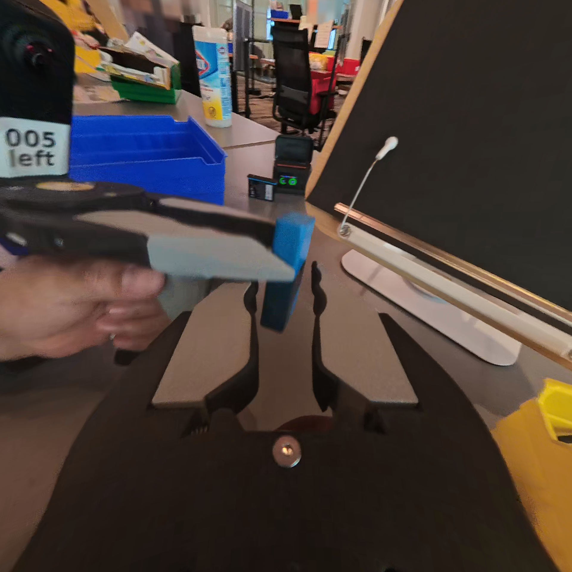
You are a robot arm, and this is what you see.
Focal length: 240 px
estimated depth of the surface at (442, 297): 21.3 centimeters
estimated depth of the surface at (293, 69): 207.4 centimeters
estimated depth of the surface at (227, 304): 9.7 centimeters
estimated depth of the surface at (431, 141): 21.0 centimeters
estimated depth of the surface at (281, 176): 45.8 centimeters
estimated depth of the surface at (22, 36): 10.5 centimeters
